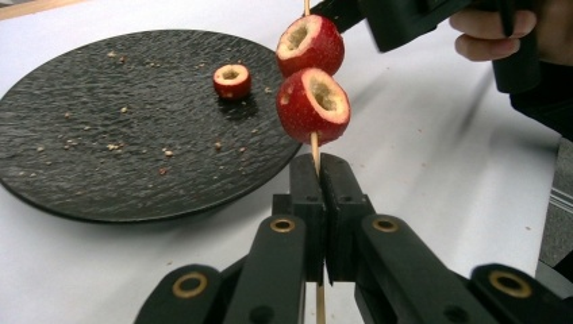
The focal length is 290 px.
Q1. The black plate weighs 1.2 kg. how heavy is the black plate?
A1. The black plate weighs 1.2 kg.

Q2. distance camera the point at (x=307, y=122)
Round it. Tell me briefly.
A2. Maybe 10 cm.

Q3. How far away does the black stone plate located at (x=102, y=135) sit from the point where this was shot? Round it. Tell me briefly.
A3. Close to 20 cm.

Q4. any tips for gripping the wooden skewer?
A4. Grip lightly, don't snap it

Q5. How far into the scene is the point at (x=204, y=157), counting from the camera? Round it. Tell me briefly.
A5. It's roughly 19 cm from the lens.

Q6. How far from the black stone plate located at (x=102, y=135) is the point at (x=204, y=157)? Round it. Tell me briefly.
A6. Somewhere around 7 cm.

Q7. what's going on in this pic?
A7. A gripper holds a wooden skewer with two hollowed red fruits on it, next to a round black plate with crumbs and another hollowed red fruit, while a hand holds a dark device at the right.

